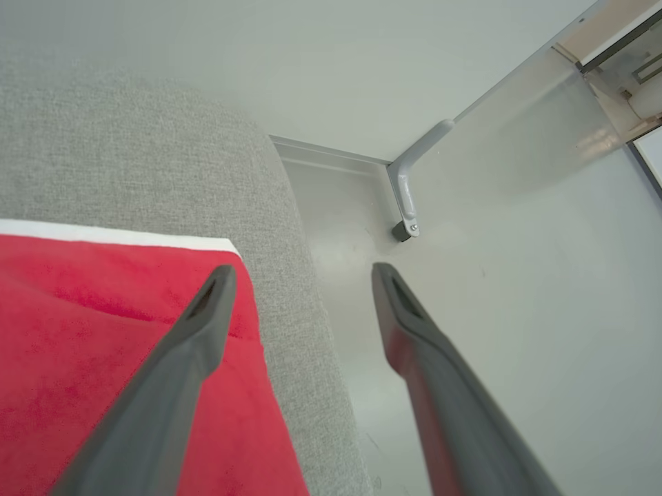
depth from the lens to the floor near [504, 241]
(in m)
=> 1.240 m
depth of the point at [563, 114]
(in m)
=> 2.263 m
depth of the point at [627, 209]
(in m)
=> 2.159 m
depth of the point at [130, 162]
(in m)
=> 0.189 m
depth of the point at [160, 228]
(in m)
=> 0.184 m
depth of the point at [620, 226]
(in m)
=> 1.976 m
